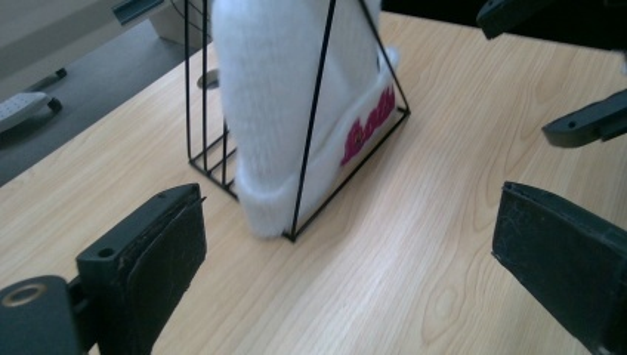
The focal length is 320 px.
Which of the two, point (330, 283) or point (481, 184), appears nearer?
point (330, 283)

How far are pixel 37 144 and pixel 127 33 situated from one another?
91.7 cm

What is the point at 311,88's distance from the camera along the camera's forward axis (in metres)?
0.211

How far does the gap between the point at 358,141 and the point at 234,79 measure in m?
0.150

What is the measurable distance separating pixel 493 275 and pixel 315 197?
0.483 feet

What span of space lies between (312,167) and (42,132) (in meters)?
1.716

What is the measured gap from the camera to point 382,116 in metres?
0.318

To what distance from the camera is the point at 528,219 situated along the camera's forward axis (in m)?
0.082

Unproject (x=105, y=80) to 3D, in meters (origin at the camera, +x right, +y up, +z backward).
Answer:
(-1.070, 0.500, -1.638)

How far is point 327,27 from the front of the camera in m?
0.188

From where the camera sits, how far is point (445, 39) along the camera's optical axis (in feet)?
1.396

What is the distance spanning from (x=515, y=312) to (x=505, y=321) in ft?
0.033

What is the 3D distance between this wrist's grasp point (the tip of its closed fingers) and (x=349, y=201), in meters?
0.180

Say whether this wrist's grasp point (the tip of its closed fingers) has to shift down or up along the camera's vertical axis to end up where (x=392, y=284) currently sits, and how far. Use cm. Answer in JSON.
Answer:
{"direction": "down", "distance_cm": 7.3}

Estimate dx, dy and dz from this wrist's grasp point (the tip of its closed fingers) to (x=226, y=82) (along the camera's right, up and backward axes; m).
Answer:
(-0.060, 0.063, -0.072)

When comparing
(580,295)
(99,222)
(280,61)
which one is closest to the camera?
(580,295)

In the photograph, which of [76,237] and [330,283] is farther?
[76,237]

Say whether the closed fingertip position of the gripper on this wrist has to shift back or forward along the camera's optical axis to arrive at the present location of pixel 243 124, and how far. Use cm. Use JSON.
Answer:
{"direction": "forward", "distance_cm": 8.6}

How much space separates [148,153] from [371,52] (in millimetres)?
277

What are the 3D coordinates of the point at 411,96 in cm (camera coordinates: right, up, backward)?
(11.2, 9.3, -36.6)

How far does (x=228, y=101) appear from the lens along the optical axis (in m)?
0.192

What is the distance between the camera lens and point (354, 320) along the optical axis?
0.230 meters

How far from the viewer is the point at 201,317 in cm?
24.7

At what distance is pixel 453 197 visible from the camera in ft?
0.916

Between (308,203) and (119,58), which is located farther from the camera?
(119,58)

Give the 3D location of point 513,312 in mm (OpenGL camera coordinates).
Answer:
(137, -92, -217)

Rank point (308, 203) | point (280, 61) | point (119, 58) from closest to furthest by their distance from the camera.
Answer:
point (280, 61), point (308, 203), point (119, 58)
